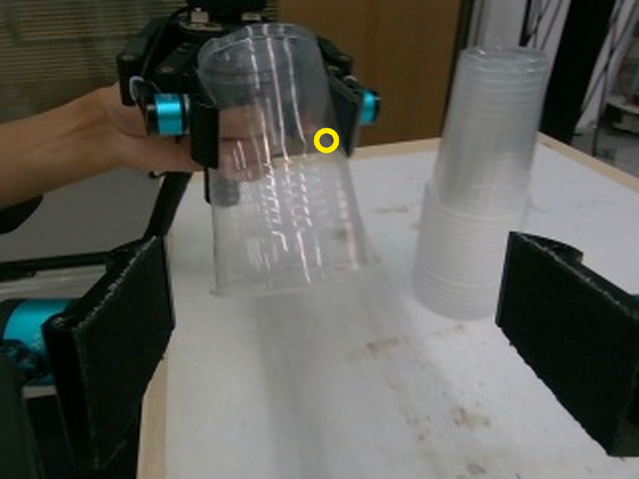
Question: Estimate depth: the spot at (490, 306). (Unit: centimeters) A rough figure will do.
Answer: 33

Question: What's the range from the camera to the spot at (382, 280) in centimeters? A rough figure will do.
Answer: 37

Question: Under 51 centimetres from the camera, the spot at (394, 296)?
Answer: Yes.

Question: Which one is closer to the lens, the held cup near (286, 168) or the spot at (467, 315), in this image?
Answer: held cup near (286, 168)

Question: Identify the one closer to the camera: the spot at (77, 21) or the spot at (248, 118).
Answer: spot at (248, 118)

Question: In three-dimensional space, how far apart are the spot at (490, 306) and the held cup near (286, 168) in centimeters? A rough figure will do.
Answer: 24

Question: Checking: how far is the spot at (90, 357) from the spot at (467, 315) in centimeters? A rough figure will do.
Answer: 30

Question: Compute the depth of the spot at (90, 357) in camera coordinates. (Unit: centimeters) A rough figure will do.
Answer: 7

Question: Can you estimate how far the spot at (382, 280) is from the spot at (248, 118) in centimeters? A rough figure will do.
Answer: 25

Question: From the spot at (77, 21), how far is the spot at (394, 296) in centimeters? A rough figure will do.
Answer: 193

